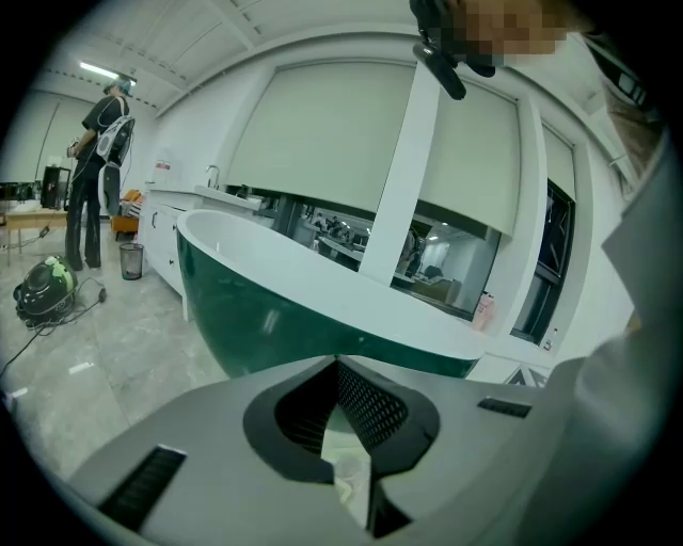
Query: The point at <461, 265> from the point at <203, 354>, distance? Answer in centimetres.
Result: approx. 182.4 centimetres
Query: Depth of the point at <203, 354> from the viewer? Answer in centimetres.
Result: approx. 59.9 centimetres
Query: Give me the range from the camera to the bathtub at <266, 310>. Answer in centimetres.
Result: approx. 31.0 centimetres
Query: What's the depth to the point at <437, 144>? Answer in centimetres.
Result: approx. 85.3 centimetres
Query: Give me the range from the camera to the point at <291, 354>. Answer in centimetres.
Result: approx. 33.2 centimetres
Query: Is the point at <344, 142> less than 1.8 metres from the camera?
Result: yes
